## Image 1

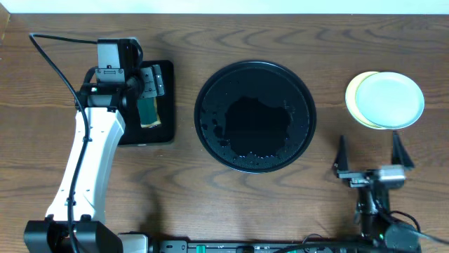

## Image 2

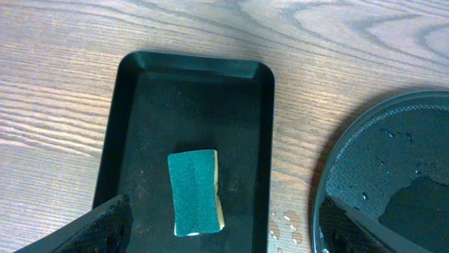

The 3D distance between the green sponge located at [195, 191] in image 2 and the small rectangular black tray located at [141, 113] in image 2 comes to 12.8cm.
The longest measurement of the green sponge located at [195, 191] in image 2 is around 8.9cm.
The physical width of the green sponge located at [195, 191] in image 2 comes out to 4.9cm.
